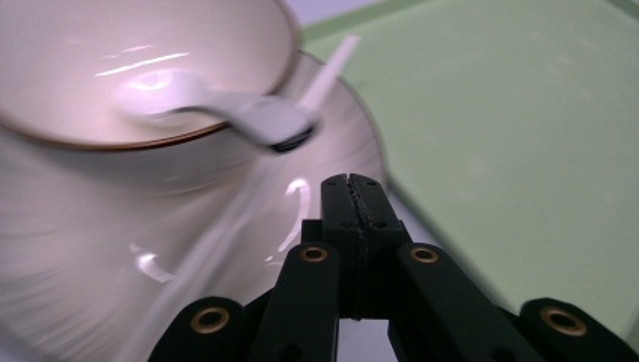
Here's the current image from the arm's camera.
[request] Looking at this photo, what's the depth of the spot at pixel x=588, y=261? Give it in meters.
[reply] 0.187 m
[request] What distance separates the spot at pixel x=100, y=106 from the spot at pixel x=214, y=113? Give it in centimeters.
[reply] 8.8 cm
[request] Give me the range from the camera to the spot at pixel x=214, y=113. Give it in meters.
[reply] 0.101 m
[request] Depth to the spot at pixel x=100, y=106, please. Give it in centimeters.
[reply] 15.2 cm
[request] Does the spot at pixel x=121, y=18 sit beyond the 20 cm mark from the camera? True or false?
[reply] false
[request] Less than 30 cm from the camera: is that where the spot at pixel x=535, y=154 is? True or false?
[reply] true
